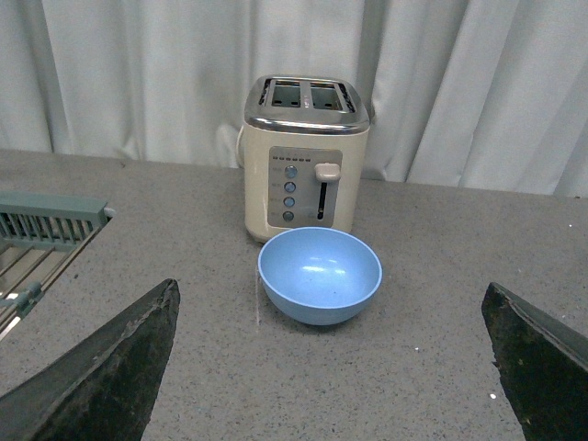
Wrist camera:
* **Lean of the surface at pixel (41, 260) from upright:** 82 degrees
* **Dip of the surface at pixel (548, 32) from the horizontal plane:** 88 degrees
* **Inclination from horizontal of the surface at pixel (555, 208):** 0 degrees
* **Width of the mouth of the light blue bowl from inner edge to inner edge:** 13.1 centimetres
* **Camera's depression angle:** 32 degrees
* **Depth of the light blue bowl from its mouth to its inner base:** 5.3 centimetres
